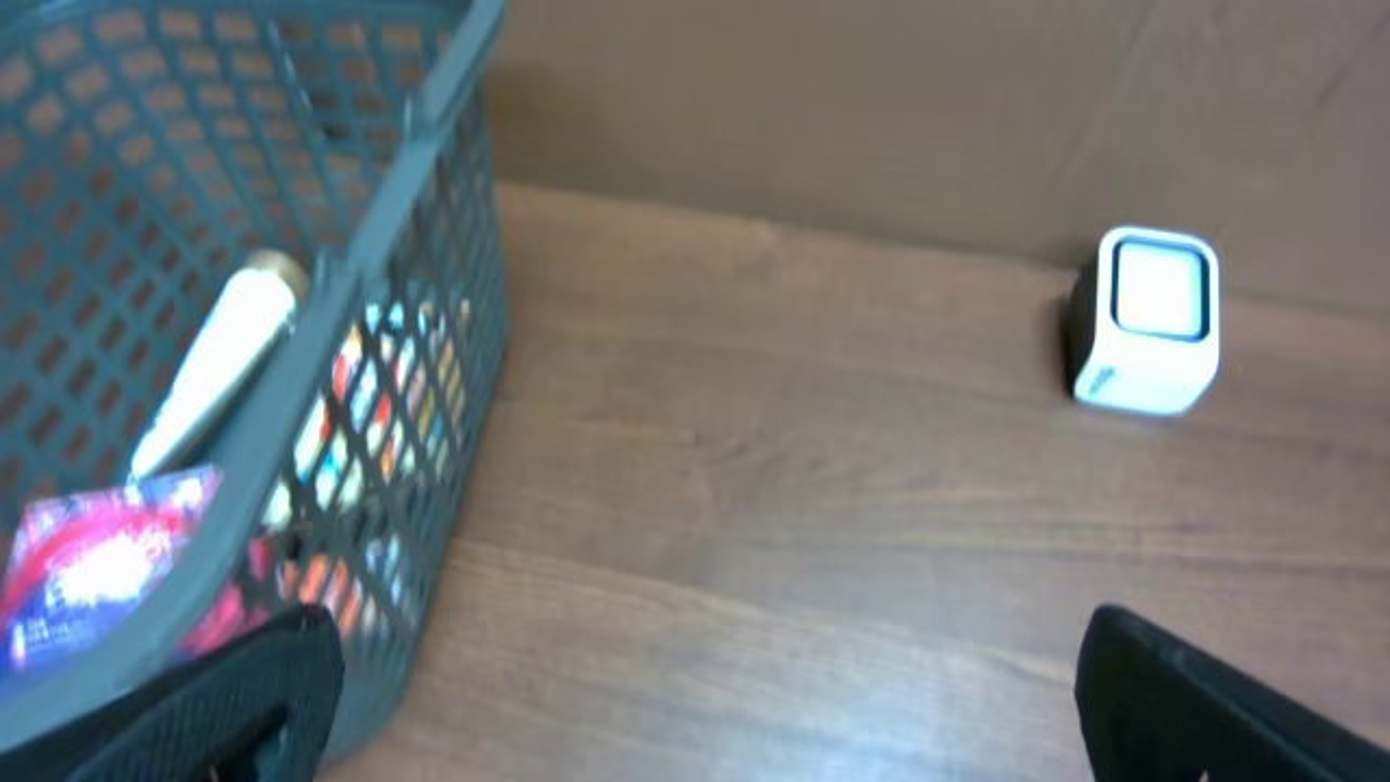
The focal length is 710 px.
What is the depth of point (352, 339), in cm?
27.8
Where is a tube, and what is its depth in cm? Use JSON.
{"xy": [218, 357], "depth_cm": 48.1}
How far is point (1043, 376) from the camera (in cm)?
58.3
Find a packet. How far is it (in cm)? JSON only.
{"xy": [98, 568], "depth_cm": 37.6}
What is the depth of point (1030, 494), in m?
0.52
